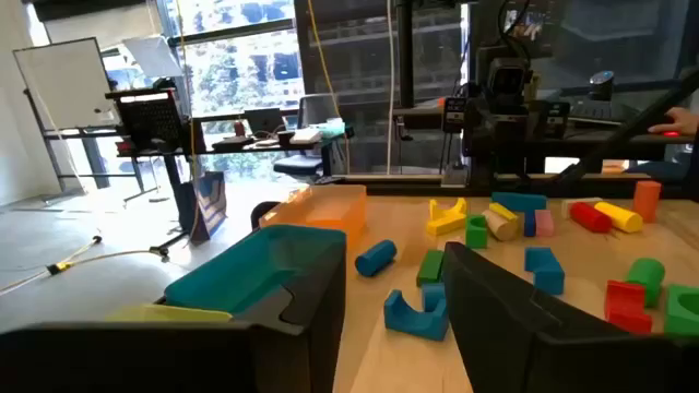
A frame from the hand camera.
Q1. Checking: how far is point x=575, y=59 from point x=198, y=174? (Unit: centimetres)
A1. ~348 cm

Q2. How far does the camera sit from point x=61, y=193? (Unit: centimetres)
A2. Estimated at 410 cm.

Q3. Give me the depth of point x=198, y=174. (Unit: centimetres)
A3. 279 cm.

